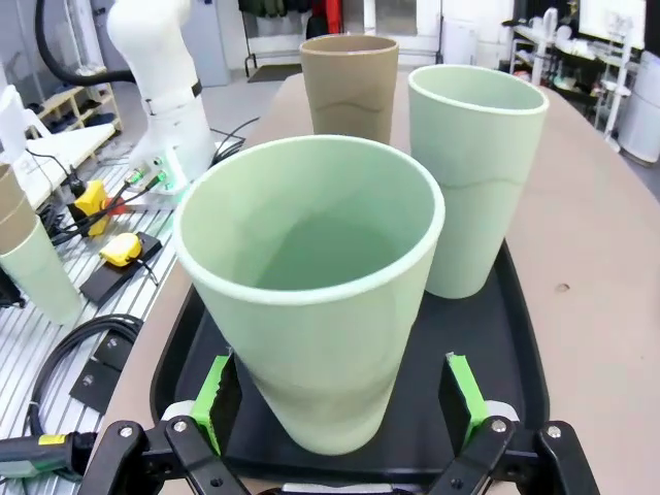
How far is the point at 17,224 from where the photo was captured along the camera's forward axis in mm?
383

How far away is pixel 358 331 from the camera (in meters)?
0.090

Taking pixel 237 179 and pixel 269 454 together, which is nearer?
pixel 237 179

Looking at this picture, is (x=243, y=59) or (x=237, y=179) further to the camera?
(x=243, y=59)

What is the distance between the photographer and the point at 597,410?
17.1 centimetres

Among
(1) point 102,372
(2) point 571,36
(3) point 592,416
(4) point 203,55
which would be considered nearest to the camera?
(3) point 592,416

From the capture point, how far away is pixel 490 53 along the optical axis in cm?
276.0

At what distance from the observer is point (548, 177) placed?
341mm

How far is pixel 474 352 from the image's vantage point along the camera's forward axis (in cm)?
21.7

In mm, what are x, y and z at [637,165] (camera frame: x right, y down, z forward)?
(2201, -646, 1857)

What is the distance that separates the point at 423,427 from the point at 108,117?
304.6cm

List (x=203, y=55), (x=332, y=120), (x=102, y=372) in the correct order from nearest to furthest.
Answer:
(x=332, y=120)
(x=102, y=372)
(x=203, y=55)

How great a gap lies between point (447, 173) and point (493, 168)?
2.4cm

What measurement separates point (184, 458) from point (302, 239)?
89 mm

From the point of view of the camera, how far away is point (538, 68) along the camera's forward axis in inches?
78.73

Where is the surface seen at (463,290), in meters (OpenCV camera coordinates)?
(0.098, 0.021, 0.241)

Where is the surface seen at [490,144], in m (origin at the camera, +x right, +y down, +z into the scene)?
(0.080, -0.053, 0.157)

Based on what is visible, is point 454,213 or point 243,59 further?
point 243,59

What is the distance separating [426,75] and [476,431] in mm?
192

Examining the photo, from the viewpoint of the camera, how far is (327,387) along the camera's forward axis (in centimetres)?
10.9

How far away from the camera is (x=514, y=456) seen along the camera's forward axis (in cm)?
8.0

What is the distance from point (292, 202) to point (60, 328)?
1.810ft

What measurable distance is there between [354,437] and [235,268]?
0.315ft
